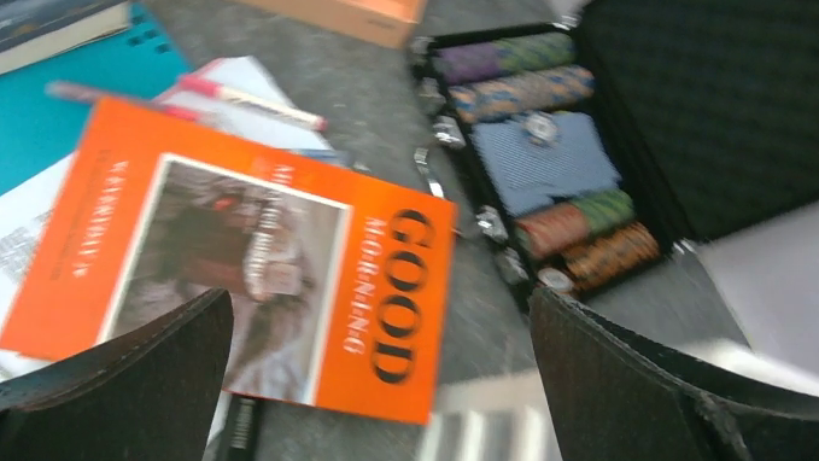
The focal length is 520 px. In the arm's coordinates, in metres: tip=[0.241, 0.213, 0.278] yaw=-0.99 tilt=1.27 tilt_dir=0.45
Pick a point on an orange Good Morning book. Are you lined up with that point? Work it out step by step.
Orange Good Morning book: pixel (194, 211)
Where the gripper would land if lowered straight down: (258, 373)
Offset right in the picture ≈ -0.051 m
Offset up in the picture ≈ 0.104 m
Picture right, in the arm's axes = (cos(yaw), sin(yaw)) = (cos(-0.99), sin(-0.99)) = (0.549, -0.836)
Picture up, in the arm's axes = (-sin(yaw), cos(yaw)) = (0.836, 0.549)
Move = offset right · picture right + offset up · picture up = -0.051 · (0.549, -0.836) + 0.104 · (0.836, 0.549) = (0.059, 0.100) m
Target = tip + move = (0.241, 0.213) + (0.059, 0.100) = (0.300, 0.313) m
Length of the move = √(0.059² + 0.100²) = 0.116 m
Lined up (within 0.02 m)? 0.116 ≥ 0.02, so no
